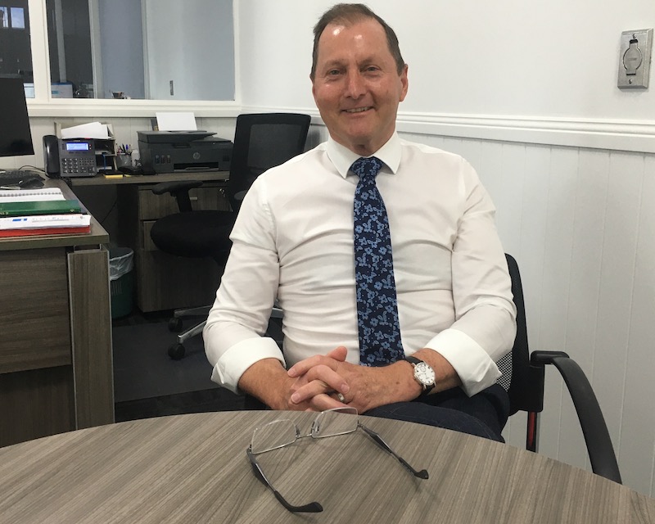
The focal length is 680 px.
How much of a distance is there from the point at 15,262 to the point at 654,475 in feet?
5.57

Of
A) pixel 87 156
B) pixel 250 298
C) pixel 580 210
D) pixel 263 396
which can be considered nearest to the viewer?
pixel 263 396

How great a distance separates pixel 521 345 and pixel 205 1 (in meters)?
3.90

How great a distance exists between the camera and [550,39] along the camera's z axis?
69.3 inches

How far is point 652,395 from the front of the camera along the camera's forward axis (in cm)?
155

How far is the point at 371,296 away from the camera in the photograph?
141cm

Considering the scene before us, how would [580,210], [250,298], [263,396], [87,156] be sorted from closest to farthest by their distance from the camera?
[263,396]
[250,298]
[580,210]
[87,156]

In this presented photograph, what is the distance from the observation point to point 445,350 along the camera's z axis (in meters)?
1.30

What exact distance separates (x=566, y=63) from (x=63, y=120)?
2883mm

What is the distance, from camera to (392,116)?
152 centimetres

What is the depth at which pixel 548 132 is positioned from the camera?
1.77 meters

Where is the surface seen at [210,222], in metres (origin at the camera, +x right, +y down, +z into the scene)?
(-0.56, -0.19, 3.23)

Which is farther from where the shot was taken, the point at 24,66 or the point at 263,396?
the point at 24,66

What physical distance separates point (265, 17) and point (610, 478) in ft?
10.8

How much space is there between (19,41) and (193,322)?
1.90 m

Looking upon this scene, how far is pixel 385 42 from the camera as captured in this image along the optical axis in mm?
1480

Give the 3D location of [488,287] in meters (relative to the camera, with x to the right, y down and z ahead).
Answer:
(0.33, 0.05, 1.41)

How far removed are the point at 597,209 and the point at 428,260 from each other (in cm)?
50

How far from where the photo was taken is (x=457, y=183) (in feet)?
4.98

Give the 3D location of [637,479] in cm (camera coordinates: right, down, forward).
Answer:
(73, 51, 161)

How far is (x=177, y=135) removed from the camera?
3580 millimetres

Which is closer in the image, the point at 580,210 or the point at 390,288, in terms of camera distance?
the point at 390,288
